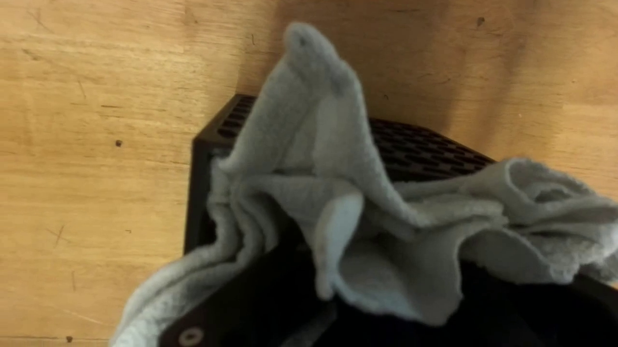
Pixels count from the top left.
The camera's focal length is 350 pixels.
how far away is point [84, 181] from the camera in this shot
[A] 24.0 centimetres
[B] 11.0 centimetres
A
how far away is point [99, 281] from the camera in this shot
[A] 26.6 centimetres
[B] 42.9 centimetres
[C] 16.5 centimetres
A
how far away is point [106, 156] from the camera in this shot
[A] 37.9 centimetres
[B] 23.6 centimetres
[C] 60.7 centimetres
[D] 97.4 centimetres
B
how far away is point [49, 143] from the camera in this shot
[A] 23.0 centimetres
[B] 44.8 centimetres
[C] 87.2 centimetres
A
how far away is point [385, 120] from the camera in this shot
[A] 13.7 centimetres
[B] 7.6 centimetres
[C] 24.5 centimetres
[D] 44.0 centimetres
C
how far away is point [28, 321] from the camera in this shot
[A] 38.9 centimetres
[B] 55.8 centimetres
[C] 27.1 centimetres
C
